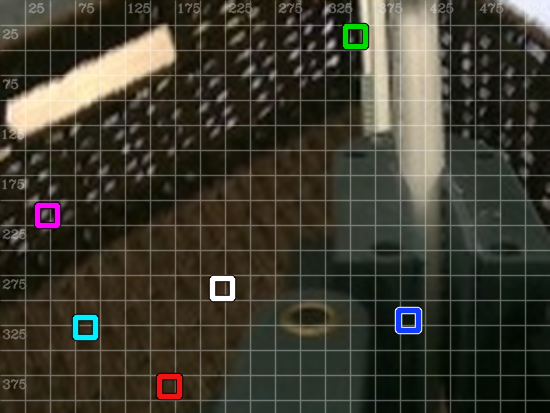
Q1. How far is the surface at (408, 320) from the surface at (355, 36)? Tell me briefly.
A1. About 12.6 inches.

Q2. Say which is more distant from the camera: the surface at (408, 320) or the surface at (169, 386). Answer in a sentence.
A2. I think the surface at (169, 386).

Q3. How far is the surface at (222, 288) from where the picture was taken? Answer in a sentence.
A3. It's 14.0 inches away.

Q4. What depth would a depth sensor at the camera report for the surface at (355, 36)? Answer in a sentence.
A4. The surface at (355, 36) sits about 15.1 inches away.

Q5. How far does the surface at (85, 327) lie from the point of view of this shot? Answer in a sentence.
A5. Its depth is about 14.0 inches.

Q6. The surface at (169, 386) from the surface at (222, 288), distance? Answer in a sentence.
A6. It's about 1.9 inches.

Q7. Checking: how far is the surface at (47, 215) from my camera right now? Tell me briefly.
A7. Close to 14.4 inches.

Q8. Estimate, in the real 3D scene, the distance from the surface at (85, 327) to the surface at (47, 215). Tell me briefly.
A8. Close to 2.2 inches.

